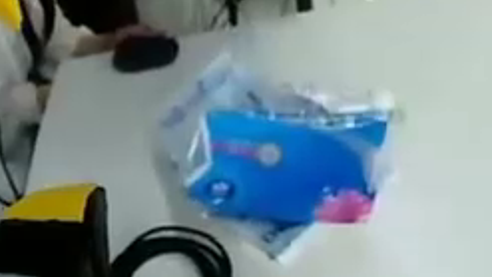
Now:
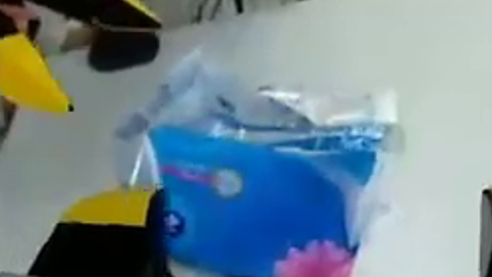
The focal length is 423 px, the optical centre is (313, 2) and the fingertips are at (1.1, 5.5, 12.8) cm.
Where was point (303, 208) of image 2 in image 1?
[330, 170]
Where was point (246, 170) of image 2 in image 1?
[283, 144]
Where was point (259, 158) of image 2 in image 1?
[293, 135]
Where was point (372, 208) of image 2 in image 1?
[384, 167]
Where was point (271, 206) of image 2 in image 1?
[305, 170]
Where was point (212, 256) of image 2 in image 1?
[260, 209]
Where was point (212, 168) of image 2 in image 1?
[256, 143]
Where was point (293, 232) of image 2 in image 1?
[324, 186]
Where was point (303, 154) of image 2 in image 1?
[327, 130]
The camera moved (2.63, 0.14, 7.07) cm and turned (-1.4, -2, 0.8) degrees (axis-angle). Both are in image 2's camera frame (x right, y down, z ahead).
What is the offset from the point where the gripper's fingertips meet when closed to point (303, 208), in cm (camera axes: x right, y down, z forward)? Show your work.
Same point in image 1: (330, 170)
Lens distortion: too large to triangulate
Depth by eye ≈ 18.0 cm
Right of the camera ≈ -0.5 cm
Down from the camera ≈ 9.6 cm
From the fingertips = (right, down, depth) − fingertips = (-0.5, 9.6, 18.0) − (1.1, 5.5, 12.8) = (-1.6, 4.1, 5.2) cm
Between the fingers? no
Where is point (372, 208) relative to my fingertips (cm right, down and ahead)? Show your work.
Same point in image 1: (384, 167)
Lens distortion: too large to triangulate
Depth by eye ≈ 17.0 cm
Right of the camera ≈ 2.6 cm
Down from the camera ≈ 9.1 cm
From the fingertips = (right, down, depth) − fingertips = (2.6, 9.1, 17.0) − (1.1, 5.5, 12.8) = (1.5, 3.6, 4.2) cm
Between the fingers? no
